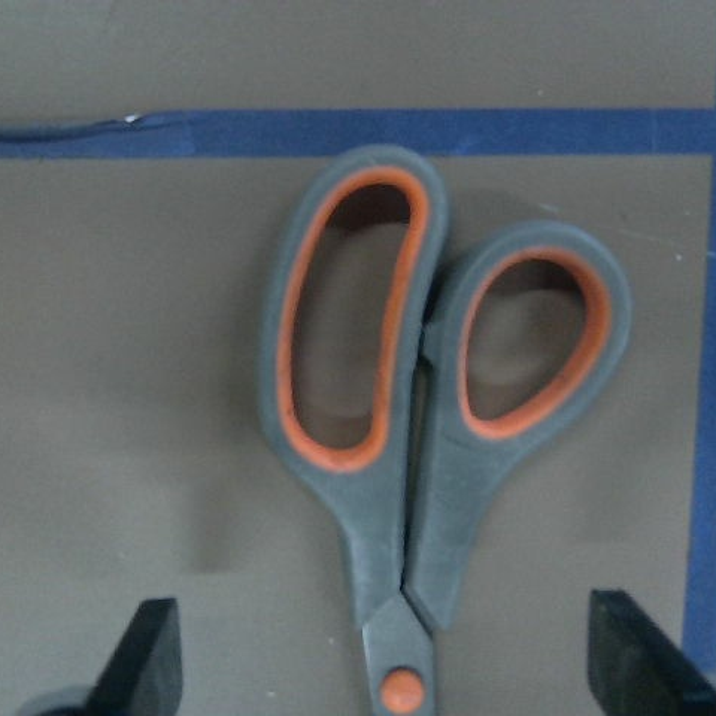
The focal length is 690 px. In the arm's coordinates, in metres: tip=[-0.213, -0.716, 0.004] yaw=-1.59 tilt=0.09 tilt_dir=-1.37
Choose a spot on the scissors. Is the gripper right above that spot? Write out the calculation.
Scissors: pixel (399, 448)
Going straight down, the gripper lands at: (379, 609)
Gap right in the picture ≈ 0.003 m
Gap up in the picture ≈ 0.040 m
Picture right, in the arm's axes = (cos(yaw), sin(yaw)) = (cos(-1.59), sin(-1.59)) = (-0.019, -1.000)
Picture up, in the arm's axes = (-sin(yaw), cos(yaw)) = (1.000, -0.019)
Move = gap right × picture right + gap up × picture up = 0.003 × (-0.019, -1.000) + 0.040 × (1.000, -0.019) = (0.040, -0.004) m
Target = tip + move = (-0.213, -0.716) + (0.040, -0.004) = (-0.173, -0.720) m
Length of the move = √(0.040² + (-0.004)²) = 0.040 m
Lined up (within 0.02 m)? 0.040 ≥ 0.02, so no
